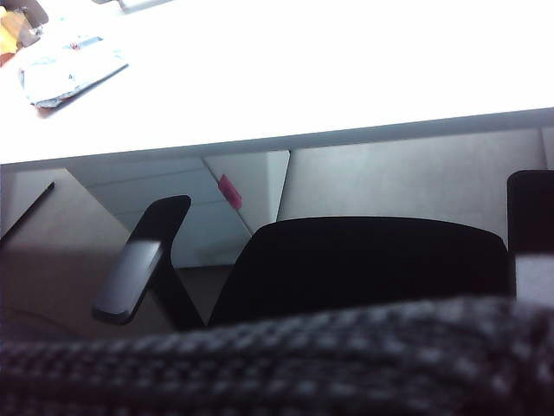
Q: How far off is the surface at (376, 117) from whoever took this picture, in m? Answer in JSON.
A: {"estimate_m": 0.437}
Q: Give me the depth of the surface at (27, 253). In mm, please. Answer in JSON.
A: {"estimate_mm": 1674}
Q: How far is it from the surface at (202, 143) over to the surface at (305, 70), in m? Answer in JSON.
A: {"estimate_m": 0.175}
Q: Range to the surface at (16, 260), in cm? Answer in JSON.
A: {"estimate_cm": 166.5}
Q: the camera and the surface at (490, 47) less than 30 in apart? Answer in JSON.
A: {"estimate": true}
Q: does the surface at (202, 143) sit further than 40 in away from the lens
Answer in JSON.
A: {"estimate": false}
